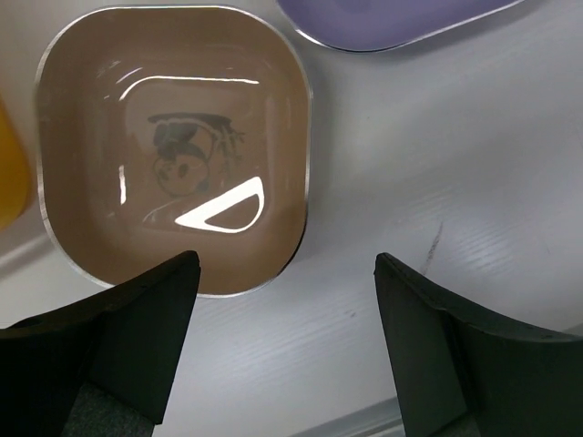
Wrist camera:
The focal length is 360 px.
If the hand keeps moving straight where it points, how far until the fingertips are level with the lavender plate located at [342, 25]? 12.2 cm.
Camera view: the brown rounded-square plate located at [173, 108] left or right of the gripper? Left.
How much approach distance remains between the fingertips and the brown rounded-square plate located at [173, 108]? 10.2 cm.
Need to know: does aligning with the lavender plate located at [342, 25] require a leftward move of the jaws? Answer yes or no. No.
